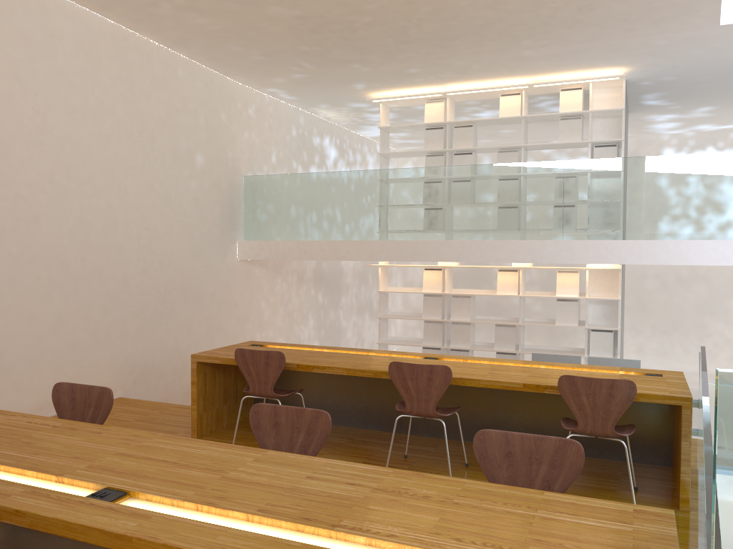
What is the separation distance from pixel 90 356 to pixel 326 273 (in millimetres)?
4558

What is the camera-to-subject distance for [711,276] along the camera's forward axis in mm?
10258

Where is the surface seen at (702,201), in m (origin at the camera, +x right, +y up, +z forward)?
(2.98, 0.64, 5.63)

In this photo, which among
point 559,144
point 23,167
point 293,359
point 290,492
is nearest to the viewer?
point 290,492

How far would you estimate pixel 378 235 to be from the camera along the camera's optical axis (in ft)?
22.5

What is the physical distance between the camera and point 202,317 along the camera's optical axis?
6.88 metres

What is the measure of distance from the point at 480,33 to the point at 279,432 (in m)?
4.46

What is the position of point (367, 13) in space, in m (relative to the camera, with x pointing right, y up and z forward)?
(0.01, 2.25, 5.47)

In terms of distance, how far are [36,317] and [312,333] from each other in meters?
4.64

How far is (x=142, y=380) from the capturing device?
6.05m

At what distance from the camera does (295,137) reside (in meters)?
8.66

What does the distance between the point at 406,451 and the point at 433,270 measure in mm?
3977

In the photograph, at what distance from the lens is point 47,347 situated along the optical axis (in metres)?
5.07

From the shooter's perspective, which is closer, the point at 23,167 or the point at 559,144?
the point at 23,167

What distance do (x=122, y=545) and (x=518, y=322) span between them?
6271mm

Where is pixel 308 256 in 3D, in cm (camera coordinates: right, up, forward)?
(-65, 20, 708)

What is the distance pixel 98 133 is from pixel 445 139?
4.05 metres

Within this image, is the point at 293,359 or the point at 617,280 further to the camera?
the point at 617,280

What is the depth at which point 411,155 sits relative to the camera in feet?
26.4

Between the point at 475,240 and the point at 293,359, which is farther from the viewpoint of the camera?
the point at 475,240

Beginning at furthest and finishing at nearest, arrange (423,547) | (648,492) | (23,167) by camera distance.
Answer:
1. (23,167)
2. (648,492)
3. (423,547)

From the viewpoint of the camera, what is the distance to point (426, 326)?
7912 millimetres

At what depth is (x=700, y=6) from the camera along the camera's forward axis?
5120mm
